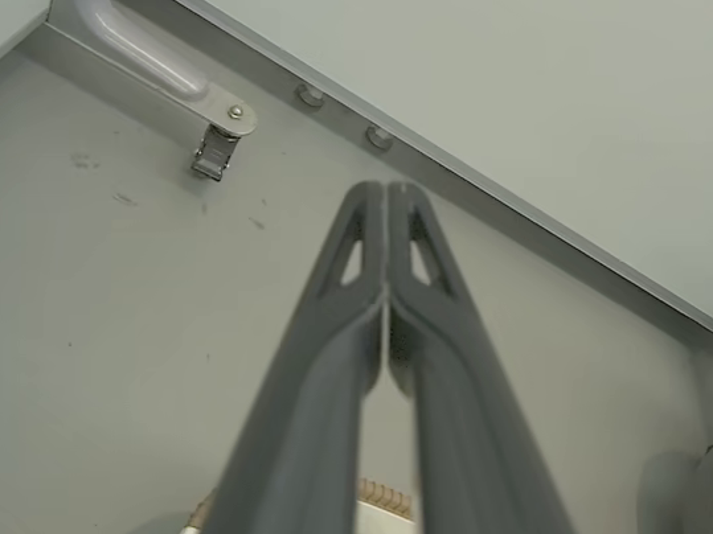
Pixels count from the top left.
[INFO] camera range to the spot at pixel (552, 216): 79.3cm
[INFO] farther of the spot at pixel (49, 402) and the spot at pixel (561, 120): The spot at pixel (561, 120)
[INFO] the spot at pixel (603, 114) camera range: 66.4cm
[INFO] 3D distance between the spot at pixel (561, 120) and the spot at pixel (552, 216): 14.6cm
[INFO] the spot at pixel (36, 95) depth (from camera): 59.4cm
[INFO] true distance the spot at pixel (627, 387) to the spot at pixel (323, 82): 53.9cm
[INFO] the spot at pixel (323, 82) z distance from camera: 70.7cm
